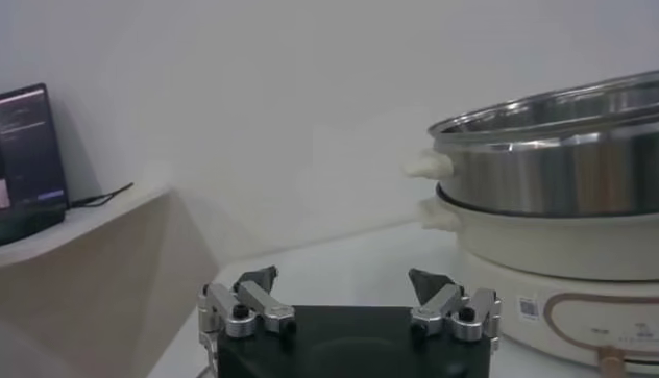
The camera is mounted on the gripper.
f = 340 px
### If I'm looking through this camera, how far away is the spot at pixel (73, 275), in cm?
81.3 cm

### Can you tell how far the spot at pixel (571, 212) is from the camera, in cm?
26.6 cm

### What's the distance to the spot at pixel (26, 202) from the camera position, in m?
0.709 m

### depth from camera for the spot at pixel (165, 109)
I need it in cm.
71.5 cm

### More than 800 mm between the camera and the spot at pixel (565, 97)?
no

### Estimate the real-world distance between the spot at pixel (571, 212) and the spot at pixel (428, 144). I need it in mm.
447 mm

